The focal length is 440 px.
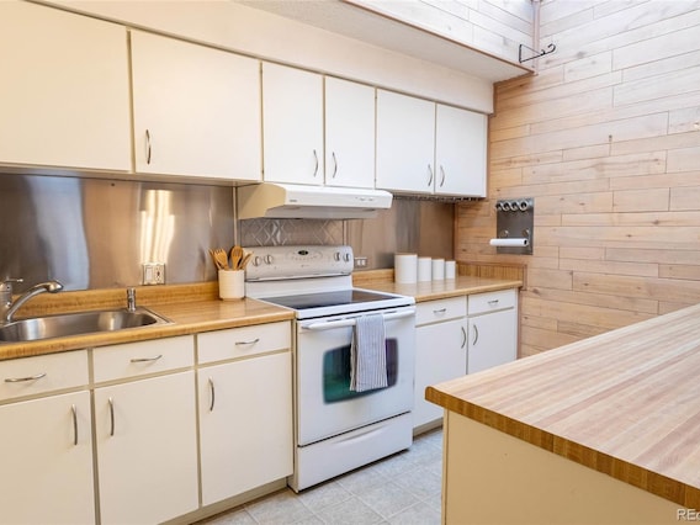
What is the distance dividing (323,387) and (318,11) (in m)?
1.83

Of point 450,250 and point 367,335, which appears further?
point 450,250

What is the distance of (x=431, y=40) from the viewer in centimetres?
251

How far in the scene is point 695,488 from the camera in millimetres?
619

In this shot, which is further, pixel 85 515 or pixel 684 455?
pixel 85 515

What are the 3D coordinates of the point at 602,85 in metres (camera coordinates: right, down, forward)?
(1.53, -1.07, 2.66)

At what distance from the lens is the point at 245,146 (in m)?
2.22

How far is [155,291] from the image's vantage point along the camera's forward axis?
231cm

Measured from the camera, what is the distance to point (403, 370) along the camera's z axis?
8.11ft

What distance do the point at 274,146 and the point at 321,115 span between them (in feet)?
1.14

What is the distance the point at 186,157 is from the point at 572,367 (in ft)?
5.85

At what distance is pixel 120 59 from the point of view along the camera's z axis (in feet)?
6.15

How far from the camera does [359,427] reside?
7.60ft

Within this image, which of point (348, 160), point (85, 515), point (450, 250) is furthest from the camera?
point (450, 250)

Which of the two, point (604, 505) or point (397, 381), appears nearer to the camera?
point (604, 505)

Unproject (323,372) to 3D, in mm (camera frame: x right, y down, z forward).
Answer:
(-128, 536, 2165)

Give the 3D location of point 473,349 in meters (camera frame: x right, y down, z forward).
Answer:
(0.82, 0.57, 2.91)

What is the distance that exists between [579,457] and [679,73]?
2512mm

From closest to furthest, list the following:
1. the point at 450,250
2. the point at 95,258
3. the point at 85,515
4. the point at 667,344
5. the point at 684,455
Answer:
the point at 684,455, the point at 667,344, the point at 85,515, the point at 95,258, the point at 450,250

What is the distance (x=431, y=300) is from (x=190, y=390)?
4.68 feet

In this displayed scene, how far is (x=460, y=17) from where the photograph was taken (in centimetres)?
259

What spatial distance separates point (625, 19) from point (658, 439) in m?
2.70

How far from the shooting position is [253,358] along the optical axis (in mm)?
1997
